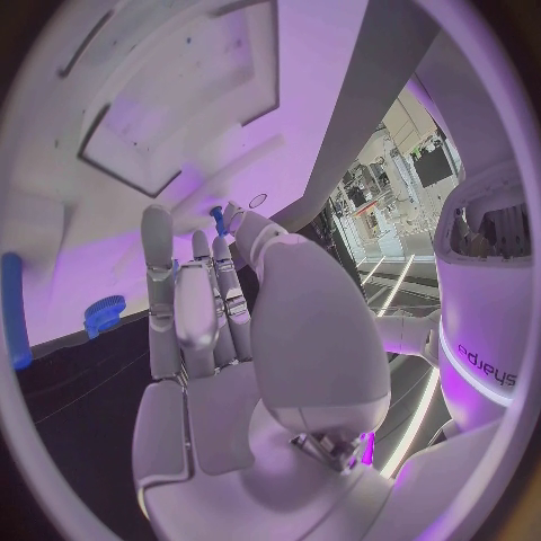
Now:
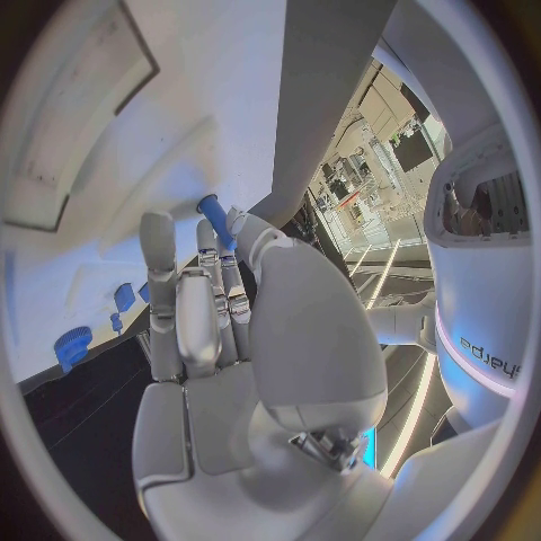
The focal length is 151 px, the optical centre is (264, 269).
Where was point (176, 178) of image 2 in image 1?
[243, 176]
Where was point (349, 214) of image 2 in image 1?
[365, 223]
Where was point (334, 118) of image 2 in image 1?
[364, 138]
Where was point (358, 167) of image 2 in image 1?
[378, 176]
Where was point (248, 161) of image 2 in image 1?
[294, 169]
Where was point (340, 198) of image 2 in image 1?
[358, 206]
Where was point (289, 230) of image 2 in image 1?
[307, 232]
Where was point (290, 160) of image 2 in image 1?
[323, 170]
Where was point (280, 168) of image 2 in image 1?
[314, 176]
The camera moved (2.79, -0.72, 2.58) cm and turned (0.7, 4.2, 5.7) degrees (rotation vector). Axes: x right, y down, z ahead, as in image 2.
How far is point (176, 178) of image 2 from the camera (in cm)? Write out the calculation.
Same point in image 1: (243, 176)
Lens distortion: too large to triangulate
Depth by eye ~ 8.4 cm
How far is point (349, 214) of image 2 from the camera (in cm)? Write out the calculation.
Same point in image 1: (365, 223)
Lens distortion: too large to triangulate
Depth by eye ~ 266.6 cm
